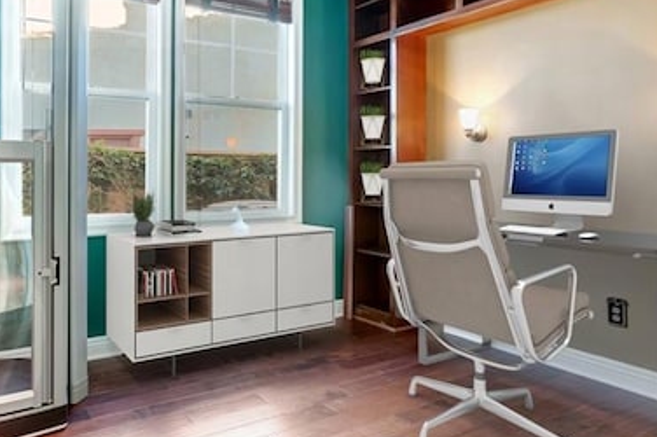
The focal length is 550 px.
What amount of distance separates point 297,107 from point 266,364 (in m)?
1.85

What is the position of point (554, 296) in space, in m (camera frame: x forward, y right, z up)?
(2.39, 0.88, -0.31)

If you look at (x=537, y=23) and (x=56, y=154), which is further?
(x=537, y=23)

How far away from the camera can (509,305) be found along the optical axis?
7.13ft

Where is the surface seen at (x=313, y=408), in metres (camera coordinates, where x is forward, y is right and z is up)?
(2.65, -0.08, -0.90)

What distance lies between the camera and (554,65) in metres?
3.38

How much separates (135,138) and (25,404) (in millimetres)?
1733

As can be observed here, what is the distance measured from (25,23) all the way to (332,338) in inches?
103

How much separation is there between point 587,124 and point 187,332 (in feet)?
8.04

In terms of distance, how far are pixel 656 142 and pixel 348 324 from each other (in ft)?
7.04

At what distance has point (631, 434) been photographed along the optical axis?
259 cm

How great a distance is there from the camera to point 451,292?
2362 millimetres

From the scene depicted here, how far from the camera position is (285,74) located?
4.02 meters

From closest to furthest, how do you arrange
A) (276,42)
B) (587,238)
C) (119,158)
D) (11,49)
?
(11,49)
(587,238)
(119,158)
(276,42)

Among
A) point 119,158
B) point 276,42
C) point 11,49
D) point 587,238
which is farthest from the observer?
point 276,42

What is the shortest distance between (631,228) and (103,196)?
9.54 feet

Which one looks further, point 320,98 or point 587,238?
point 320,98

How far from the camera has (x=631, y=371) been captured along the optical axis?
311 centimetres

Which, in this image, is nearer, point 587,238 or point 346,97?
point 587,238

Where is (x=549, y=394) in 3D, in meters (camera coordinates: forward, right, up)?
(3.00, 1.09, -0.89)

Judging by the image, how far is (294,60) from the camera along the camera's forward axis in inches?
158

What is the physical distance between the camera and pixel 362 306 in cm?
429

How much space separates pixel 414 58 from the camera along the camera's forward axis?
403 centimetres
